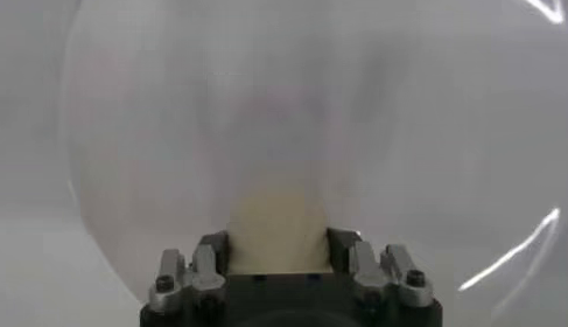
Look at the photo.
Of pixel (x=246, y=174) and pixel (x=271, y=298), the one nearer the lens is pixel (x=271, y=298).
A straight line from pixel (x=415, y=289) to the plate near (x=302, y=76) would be six inches long.
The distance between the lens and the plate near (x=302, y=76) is ten inches.
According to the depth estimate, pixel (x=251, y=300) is six inches from the camera.
